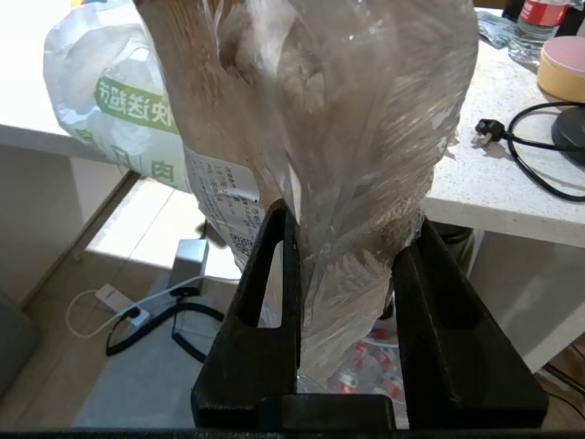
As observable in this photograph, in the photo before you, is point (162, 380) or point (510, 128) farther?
point (162, 380)

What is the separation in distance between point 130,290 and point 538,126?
4.027 feet

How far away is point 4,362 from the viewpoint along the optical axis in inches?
42.83

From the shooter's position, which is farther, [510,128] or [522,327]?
[522,327]

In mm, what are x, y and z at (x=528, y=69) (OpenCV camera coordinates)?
(385, -246, 621)

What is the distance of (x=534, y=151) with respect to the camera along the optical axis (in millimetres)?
486

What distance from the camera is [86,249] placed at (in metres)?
1.433

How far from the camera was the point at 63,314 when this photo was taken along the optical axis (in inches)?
49.79

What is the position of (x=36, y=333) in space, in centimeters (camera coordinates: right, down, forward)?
(-75.4, 33.5, 118.0)

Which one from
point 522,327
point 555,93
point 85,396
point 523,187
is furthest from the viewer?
point 85,396

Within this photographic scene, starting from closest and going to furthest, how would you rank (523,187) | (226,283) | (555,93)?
(523,187) → (555,93) → (226,283)

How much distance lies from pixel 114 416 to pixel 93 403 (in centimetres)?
7.6

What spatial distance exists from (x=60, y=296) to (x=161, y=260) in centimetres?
33.1

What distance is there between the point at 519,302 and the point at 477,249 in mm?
327

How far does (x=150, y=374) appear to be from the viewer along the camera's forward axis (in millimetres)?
1133

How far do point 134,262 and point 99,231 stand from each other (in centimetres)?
22.2

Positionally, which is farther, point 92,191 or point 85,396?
point 92,191

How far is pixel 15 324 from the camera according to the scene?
1.101 meters

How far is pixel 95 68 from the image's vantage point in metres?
0.405

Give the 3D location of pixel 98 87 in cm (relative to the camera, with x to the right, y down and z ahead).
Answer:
(-19.3, -13.1, 39.8)

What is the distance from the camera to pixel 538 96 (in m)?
0.569

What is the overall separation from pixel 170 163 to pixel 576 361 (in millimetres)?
1334

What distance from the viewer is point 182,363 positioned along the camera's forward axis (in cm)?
115.3
